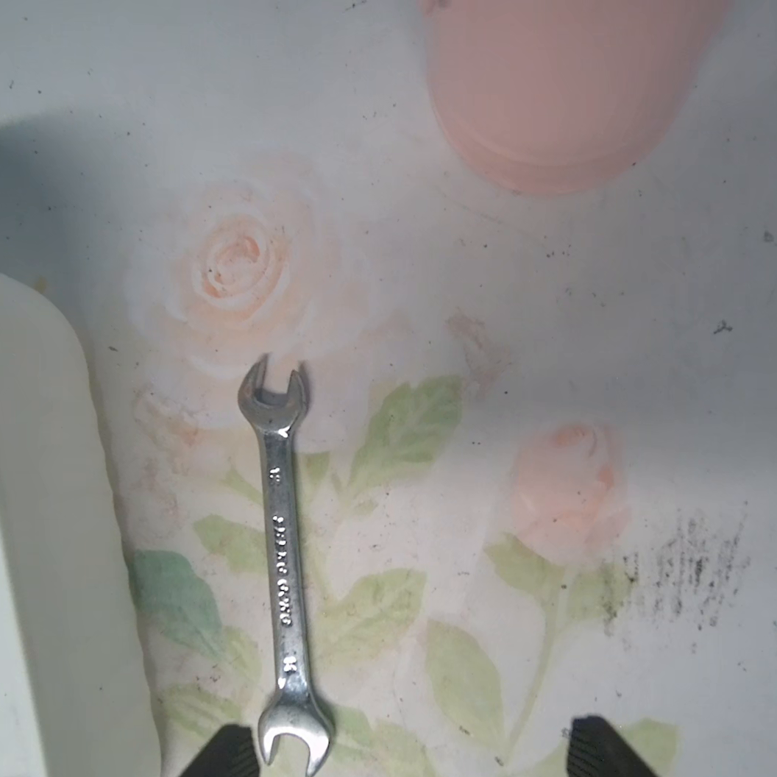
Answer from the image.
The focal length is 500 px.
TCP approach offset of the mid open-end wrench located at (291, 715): 68 mm
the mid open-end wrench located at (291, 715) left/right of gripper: left
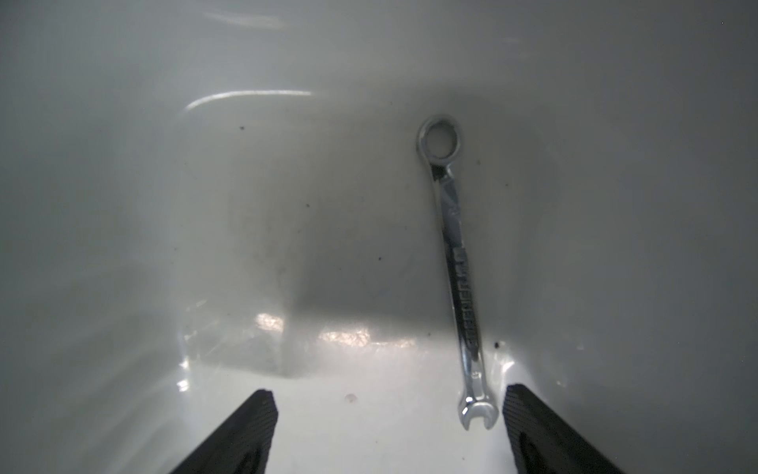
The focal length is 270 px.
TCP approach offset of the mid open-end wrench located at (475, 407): 14 mm
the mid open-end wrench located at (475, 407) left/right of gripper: right
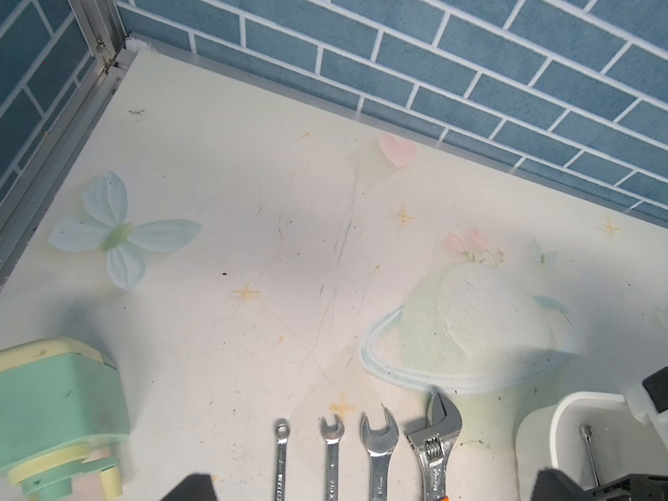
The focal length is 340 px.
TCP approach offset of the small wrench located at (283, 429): 148 mm
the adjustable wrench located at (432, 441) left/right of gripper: right
